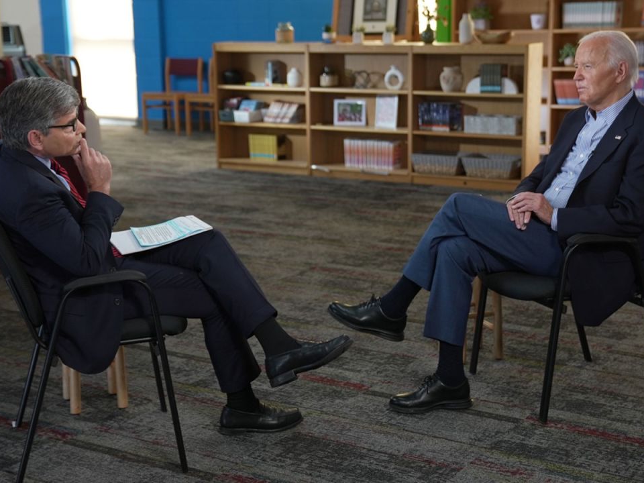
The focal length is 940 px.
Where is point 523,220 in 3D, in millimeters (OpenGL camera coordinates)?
(669, 70, -3140)

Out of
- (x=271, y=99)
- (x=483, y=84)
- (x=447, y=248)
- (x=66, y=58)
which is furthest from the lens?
(x=271, y=99)

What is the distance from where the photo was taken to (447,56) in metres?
7.93

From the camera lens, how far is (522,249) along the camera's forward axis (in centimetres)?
315

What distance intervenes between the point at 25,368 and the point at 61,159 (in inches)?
57.6

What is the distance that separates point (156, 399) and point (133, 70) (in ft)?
33.9

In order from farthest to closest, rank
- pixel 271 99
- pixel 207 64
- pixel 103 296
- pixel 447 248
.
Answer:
pixel 207 64, pixel 271 99, pixel 447 248, pixel 103 296

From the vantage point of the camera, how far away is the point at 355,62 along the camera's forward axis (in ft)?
27.7

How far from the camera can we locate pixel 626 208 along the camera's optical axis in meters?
3.03

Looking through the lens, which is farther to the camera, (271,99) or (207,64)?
(207,64)

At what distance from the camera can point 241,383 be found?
302 cm

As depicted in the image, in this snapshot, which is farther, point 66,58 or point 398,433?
point 66,58

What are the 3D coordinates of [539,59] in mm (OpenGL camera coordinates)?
(1745, 1465, -7612)

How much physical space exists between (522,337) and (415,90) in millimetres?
4283

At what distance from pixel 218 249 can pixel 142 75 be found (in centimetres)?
1039

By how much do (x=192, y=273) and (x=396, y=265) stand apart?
245 centimetres

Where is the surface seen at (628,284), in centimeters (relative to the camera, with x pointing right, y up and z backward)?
(99, -14, -306)

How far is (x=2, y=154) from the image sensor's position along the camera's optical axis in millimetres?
2652

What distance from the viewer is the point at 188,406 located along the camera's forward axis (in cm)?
329

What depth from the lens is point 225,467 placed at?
283 cm

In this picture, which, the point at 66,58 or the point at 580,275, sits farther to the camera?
the point at 66,58

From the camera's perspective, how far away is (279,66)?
876 cm

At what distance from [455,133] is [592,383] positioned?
452 centimetres
